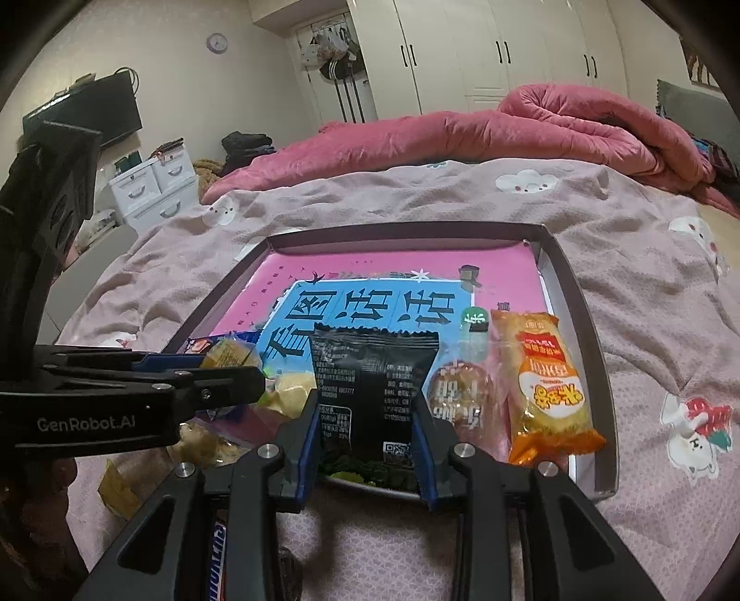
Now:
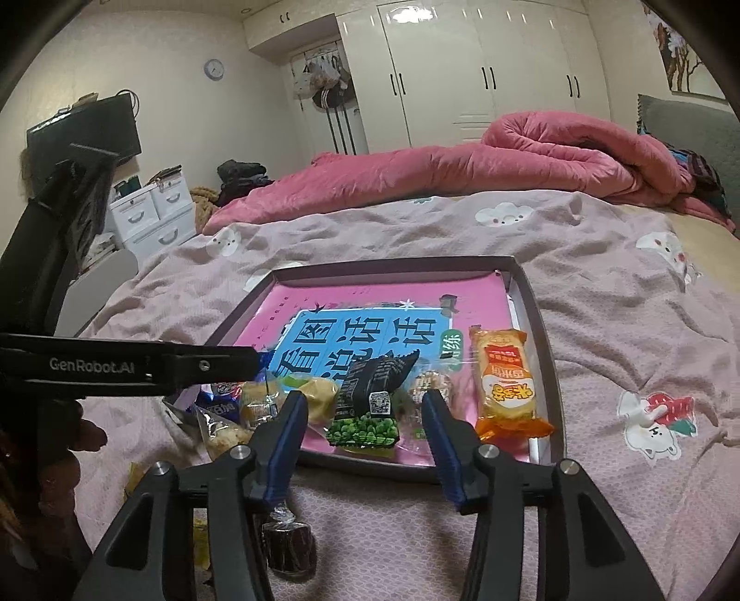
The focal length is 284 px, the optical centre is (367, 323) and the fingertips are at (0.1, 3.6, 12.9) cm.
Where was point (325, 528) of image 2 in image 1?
[313, 554]
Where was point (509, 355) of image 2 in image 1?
[547, 346]
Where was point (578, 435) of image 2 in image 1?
[622, 448]
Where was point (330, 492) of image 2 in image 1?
[323, 513]
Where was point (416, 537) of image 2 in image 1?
[423, 574]
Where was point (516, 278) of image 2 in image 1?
[548, 250]
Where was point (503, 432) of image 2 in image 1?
[547, 449]
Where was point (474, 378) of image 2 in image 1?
[504, 373]
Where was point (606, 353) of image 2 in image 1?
[649, 346]
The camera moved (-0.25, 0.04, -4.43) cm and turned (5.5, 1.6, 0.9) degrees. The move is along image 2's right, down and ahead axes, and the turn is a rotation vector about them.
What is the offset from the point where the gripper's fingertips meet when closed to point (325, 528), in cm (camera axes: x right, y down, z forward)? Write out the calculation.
Same point in image 1: (313, 554)
Lens distortion: too large to triangulate
Depth by eye ≈ 13.2 cm
Right of the camera ≈ -2.4 cm
Down from the camera ≈ 11.9 cm
From the fingertips = (right, down, depth) − fingertips = (-2.4, 11.9, 13.2) − (0.1, 3.6, 12.9) = (-2.5, 8.3, 0.3) cm
Is that point where the fingertips would close? no
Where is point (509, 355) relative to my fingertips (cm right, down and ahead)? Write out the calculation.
Same point in image 1: (547, 346)
Lens distortion: too large to triangulate
Depth by eye ≈ 17.0 cm
Right of the camera ≈ 9.4 cm
Down from the camera ≈ 2.1 cm
From the fingertips = (right, down, depth) − fingertips = (9.4, 2.1, 17.0) − (0.1, 3.6, 12.9) = (9.3, -1.5, 4.1) cm
Is that point where the fingertips would close? no
